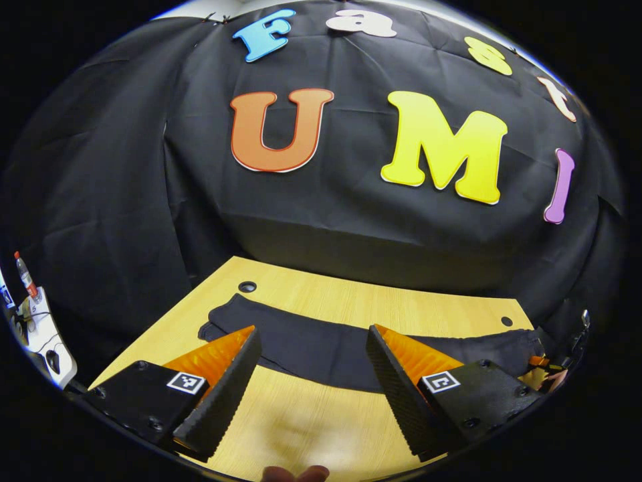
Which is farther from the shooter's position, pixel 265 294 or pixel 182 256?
pixel 182 256

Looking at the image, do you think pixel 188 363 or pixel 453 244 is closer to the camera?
pixel 188 363

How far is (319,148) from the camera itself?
518 mm

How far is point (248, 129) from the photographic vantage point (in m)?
0.54

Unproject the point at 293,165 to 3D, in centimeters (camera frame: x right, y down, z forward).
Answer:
(-7.6, -23.7, 55.1)

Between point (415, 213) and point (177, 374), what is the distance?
1.909ft

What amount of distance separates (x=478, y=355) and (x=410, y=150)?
587mm

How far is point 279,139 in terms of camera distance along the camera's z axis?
20.92 inches

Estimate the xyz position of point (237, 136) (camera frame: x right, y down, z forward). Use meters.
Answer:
(-0.256, -0.369, 0.554)

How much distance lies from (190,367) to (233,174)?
0.65m

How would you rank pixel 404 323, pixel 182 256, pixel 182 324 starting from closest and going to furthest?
pixel 182 324 < pixel 404 323 < pixel 182 256

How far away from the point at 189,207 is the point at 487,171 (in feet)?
3.22

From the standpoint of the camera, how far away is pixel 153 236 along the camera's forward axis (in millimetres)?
623

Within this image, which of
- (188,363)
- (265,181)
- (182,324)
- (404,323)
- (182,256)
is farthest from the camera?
(182,256)

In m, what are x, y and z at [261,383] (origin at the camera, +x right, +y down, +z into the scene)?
(-0.107, 0.290, 0.292)

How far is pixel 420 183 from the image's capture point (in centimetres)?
49.1

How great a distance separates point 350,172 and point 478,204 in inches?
14.64

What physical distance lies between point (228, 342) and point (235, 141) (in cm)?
65.4

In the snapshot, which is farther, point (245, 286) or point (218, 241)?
point (218, 241)

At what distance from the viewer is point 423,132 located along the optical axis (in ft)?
1.42

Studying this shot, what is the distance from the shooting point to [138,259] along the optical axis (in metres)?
0.58

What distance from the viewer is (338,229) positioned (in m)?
0.60

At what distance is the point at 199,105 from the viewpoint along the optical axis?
1.674 feet
